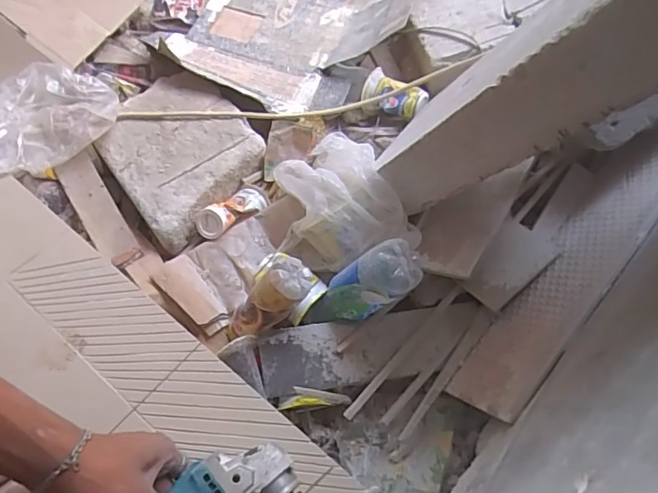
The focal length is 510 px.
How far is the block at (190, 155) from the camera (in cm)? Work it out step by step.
Opposite edges: (127, 197), (233, 104)
Real size ≈ 20.8 cm
Apparent size = √((233 − 127)² + (197 − 104)²) = 141 px
Distance = focal length × real size ÷ apparent size = 510 × 20.8 ÷ 141 = 75.2 cm
